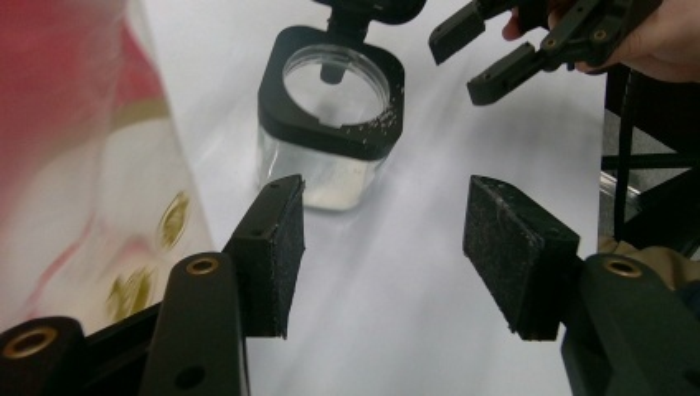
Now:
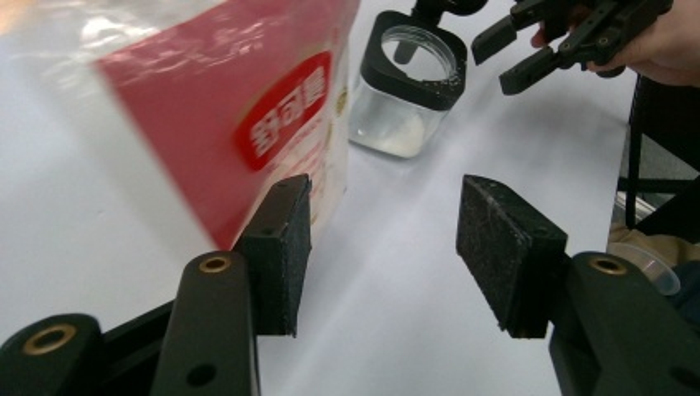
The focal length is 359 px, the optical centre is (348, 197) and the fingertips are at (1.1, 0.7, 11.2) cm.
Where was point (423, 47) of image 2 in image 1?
[349, 69]
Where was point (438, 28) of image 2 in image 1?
[365, 44]
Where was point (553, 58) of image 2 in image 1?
[535, 58]
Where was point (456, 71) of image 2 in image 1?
[390, 104]
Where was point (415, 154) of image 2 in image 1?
[354, 204]
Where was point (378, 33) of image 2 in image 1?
[281, 61]
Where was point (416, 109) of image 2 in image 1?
[341, 162]
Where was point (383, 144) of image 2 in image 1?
[312, 197]
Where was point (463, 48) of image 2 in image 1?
[398, 69]
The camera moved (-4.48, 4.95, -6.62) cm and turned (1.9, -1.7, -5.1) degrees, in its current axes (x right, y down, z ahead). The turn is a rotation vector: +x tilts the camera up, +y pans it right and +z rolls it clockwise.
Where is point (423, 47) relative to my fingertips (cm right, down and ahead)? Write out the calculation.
Match in image 1: (349, 69)
Lens distortion: small
Corrected for the turn = (349, 69) rotated by (-1.9, 1.7, 5.1) degrees = (370, 83)
Disparity in x = 370 - 423 = -53 px
Pixels from centre = 370 - 348 = 22 px
Depth = (focal length × move right - pixels from centre × move ahead) / disparity = (359 × (-4.48) - 22 × (-6.62)) / (-53) = (-1608.32 - (-145.64)) / (-53) = -1462.68 / (-53) = 27.6 cm
Right of the camera = (x - centre x) × depth / focal length = (423 - 348) × 27.6 / 359 = 5.8 cm
Down from the camera = (y - centre y) × depth / focal length = (47 - 197) × 27.6 / 359 = -11.5 cm
From the fingertips = (right, down, depth) - fingertips = (5.8, -11.5, 27.6) - (1.1, 0.7, 11.2) = (4.7, -12.2, 16.4) cm
Is that point where the fingertips would close? no
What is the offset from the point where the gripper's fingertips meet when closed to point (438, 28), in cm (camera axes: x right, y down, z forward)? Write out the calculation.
Match in image 1: (365, 44)
Lens distortion: small
Corrected for the turn = (365, 44) rotated by (-1.9, 1.7, 5.1) degrees = (388, 60)
Disparity in x = 388 - 438 = -50 px
Pixels from centre = 388 - 348 = 40 px
Depth = (focal length × move right - pixels from centre × move ahead) / disparity = (359 × (-4.48) - 40 × (-6.62)) / (-50) = (-1608.32 - (-264.8)) / (-50) = -1343.52 / (-50) = 26.9 cm
Right of the camera = (x - centre x) × depth / focal length = (438 - 348) × 26.9 / 359 = 6.7 cm
Down from the camera = (y - centre y) × depth / focal length = (28 - 197) × 26.9 / 359 = -12.7 cm
From the fingertips = (right, down, depth) - fingertips = (6.7, -12.7, 26.9) - (1.1, 0.7, 11.2) = (5.6, -13.4, 15.7) cm
Is that point where the fingertips would close? no
